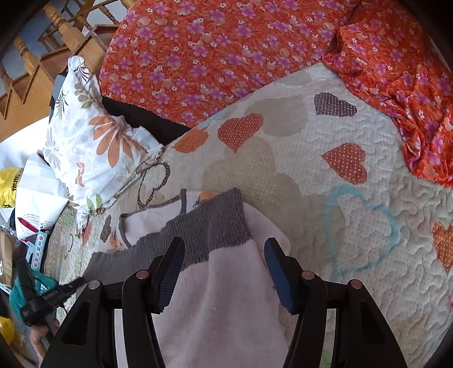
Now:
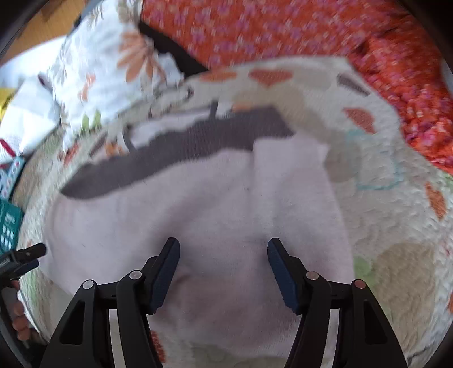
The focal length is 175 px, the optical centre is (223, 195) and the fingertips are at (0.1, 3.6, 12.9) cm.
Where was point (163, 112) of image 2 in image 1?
[148, 198]
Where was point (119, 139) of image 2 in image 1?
[117, 233]
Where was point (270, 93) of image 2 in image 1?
[238, 160]
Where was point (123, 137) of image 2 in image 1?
[120, 231]
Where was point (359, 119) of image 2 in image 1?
[345, 165]
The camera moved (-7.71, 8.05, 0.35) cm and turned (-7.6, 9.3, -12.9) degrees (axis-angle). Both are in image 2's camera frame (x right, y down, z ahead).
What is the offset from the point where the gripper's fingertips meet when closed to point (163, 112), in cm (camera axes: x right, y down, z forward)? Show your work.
Match in image 1: (148, 198)
Lens distortion: large, but it has little effect on this depth
Corrected for the turn = (148, 198) rotated by (7.6, -9.3, 12.9) degrees = (115, 152)
Parallax in x = 115 - 163 = -48 px
Pixels from centre = 115 - 223 = -108 px
Depth = (focal length * move right - pixels from centre * move ahead) / parallax = (175 * (-7.71) - (-108) * 0.35) / (-48) = (-1349.25 - (-37.8)) / (-48) = -1311.45 / (-48) = 27.3 cm
Right of the camera ~ -10.7 cm
Down from the camera ~ -14.7 cm
Offset = (right, down, depth) - fingertips = (-10.7, -14.7, 27.3) - (0.1, 3.6, 12.9) = (-10.8, -18.3, 14.4) cm
Between the fingers? no
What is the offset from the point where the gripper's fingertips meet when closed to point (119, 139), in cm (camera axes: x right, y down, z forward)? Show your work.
Match in image 1: (117, 233)
Lens distortion: too large to triangulate
Depth by eye ~ 24.8 cm
Right of the camera ~ -17.7 cm
Down from the camera ~ -9.4 cm
Offset = (right, down, depth) - fingertips = (-17.7, -9.4, 24.8) - (0.1, 3.6, 12.9) = (-17.8, -13.0, 11.9) cm
Between the fingers? no
